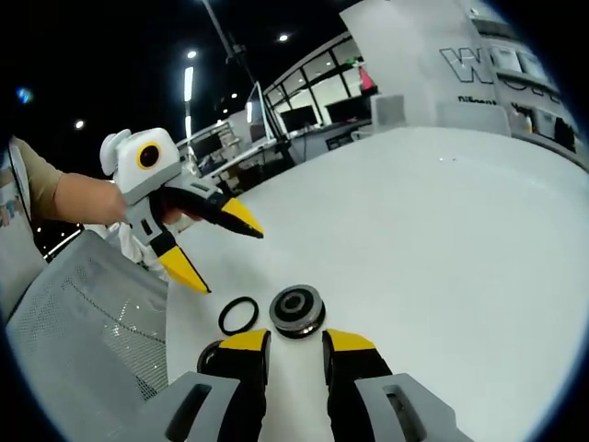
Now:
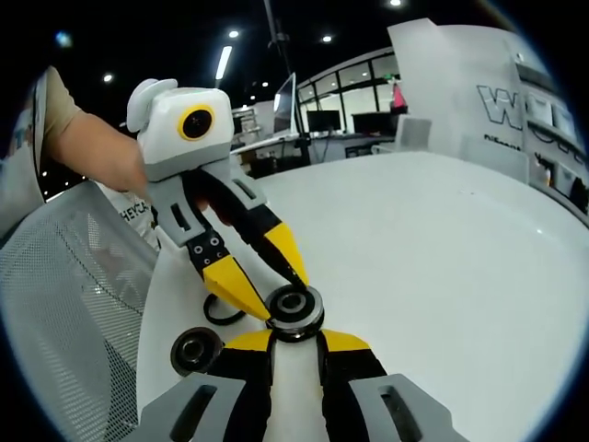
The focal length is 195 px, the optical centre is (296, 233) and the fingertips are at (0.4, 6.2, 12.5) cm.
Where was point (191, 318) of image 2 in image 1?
[209, 335]
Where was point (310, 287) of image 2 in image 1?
[308, 286]
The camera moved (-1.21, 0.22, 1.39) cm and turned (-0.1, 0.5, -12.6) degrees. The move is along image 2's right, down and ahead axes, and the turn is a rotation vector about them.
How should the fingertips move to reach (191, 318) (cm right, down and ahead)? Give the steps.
Same point in image 1: (209, 335)
Lens distortion: too large to triangulate
Depth ≈ 14.4 cm
Right of the camera ≈ -9.4 cm
Down from the camera ≈ 7.5 cm
Offset = (right, down, depth) − fingertips = (-9.4, 7.5, 14.4) − (0.4, 6.2, 12.5) = (-9.8, 1.3, 1.9) cm
Is that point where the fingertips would close? no
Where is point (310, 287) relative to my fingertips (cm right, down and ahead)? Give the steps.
Same point in image 1: (308, 286)
Lens distortion: small
Without the rotation = (308, 286) rotated by (0.1, -0.5, 12.6) degrees = (294, 287)
Disparity in x = 294 − 310 = -16 px
Pixels from centre = 294 − 296 = -2 px
Depth = (focal length × move right − pixels from centre × move ahead) / disparity = (195 × (-1.21) − (-2) × 1.39) / (-16) = (-235.95 − (-2.78)) / (-16) = -233.17 / (-16) = 14.6 cm
Right of the camera ≈ 1.1 cm
Down from the camera ≈ 4.2 cm
Offset = (right, down, depth) − fingertips = (1.1, 4.2, 14.6) − (0.4, 6.2, 12.5) = (0.7, -2.0, 2.1) cm
Is that point where the fingertips would close? no
